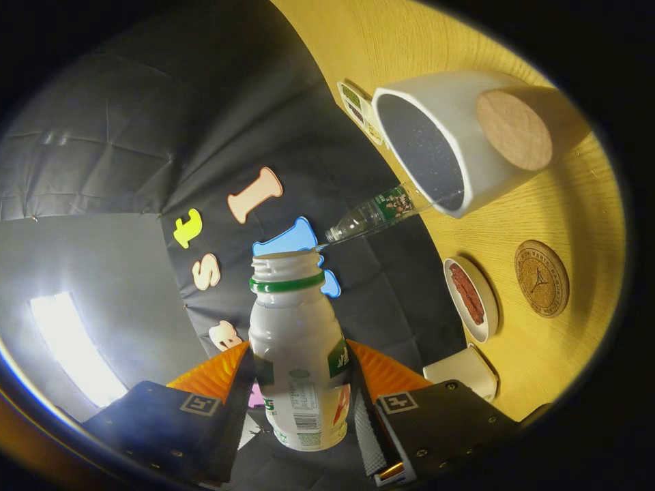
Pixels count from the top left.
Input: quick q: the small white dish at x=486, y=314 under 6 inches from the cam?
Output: Nope
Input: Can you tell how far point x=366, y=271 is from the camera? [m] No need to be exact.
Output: About 0.76 meters.
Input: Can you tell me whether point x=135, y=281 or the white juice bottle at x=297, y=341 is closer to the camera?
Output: Looks like the white juice bottle at x=297, y=341.
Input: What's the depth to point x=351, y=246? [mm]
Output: Roughly 780 millimeters from the viewpoint.
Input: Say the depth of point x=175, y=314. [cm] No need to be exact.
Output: Maybe 109 centimeters.
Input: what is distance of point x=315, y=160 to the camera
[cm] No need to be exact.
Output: I'd estimate 81 centimeters.
